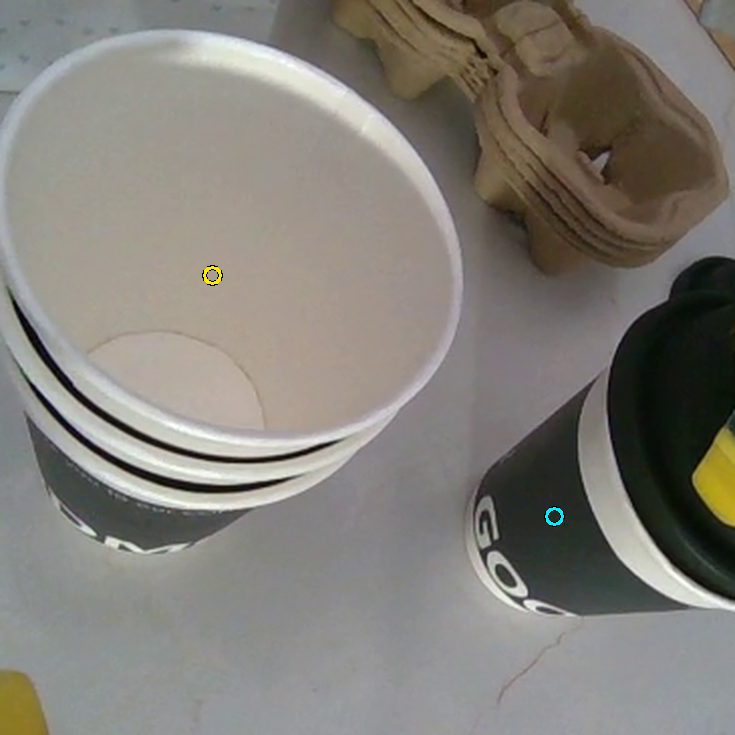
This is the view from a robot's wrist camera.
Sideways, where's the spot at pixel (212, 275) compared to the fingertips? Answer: 0.061 m left.
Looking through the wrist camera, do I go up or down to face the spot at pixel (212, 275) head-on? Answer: Up.
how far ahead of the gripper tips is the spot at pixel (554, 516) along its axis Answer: 0.135 m.
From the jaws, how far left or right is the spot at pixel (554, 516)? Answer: 0.037 m right.
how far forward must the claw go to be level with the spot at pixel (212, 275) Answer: 0.146 m.
